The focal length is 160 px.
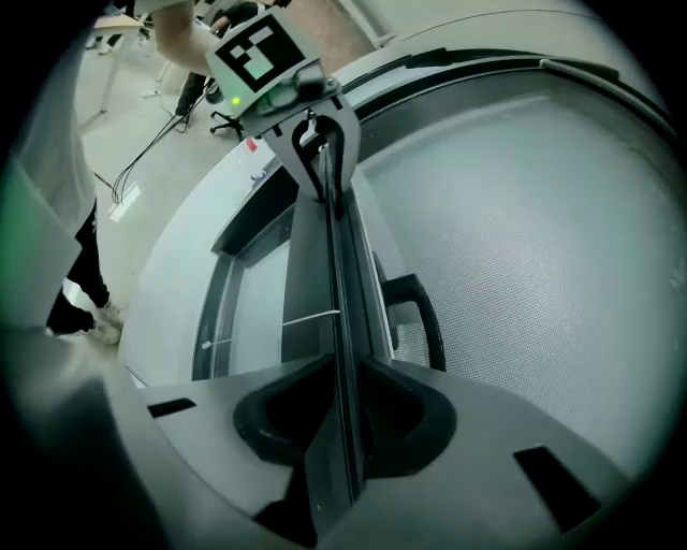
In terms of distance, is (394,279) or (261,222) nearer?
(394,279)

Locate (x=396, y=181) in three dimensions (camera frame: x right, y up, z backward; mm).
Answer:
(102, 187, -289)

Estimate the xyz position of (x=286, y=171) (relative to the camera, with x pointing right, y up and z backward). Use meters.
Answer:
(-0.178, 0.311, -0.422)

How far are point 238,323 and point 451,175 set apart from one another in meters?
0.788

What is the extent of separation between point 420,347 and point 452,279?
0.287 ft

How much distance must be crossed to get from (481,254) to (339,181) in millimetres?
189

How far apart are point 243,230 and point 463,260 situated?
712 mm

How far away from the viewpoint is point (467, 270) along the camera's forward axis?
0.165 metres

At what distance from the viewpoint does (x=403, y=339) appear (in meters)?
0.177

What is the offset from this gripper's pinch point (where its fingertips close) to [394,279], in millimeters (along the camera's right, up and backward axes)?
(60, 48, -66)

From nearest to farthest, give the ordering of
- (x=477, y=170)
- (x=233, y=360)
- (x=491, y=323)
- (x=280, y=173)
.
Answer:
(x=491, y=323) → (x=477, y=170) → (x=280, y=173) → (x=233, y=360)

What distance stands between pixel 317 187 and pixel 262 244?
1.849 ft

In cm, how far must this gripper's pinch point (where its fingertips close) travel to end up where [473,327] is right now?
14.7

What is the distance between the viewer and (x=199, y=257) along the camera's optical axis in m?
0.588

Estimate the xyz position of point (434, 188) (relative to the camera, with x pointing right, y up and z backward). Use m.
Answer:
(0.148, 0.144, -0.233)

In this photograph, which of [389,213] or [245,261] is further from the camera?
[245,261]

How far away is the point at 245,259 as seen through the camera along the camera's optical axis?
0.699m

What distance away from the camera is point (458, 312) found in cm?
15.6

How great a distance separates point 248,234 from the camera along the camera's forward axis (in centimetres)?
60.6

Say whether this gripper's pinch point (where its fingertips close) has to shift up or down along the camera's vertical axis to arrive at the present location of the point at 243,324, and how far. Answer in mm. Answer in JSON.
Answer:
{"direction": "down", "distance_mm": 137}

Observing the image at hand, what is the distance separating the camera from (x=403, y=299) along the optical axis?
0.528 ft

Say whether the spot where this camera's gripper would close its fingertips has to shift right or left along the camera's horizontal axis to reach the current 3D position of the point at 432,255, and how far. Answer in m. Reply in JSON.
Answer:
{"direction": "right", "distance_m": 0.121}

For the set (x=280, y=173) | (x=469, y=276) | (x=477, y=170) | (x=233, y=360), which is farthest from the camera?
(x=233, y=360)

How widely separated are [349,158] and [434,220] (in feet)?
0.482

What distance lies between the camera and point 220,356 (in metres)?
0.518

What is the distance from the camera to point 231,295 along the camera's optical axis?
630 millimetres
